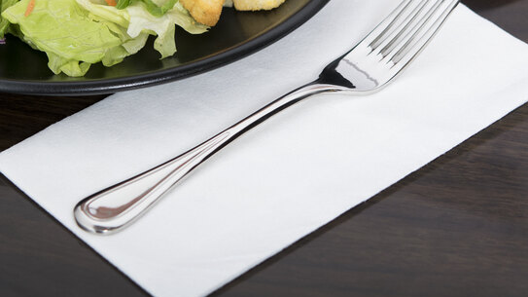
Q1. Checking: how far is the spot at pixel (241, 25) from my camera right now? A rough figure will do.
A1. 0.51 m.

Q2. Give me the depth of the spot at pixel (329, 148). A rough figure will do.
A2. 0.47 m.

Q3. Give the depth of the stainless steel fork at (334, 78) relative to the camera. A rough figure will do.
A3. 0.49 m.

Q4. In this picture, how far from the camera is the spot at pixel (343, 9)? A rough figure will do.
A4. 0.54 m.

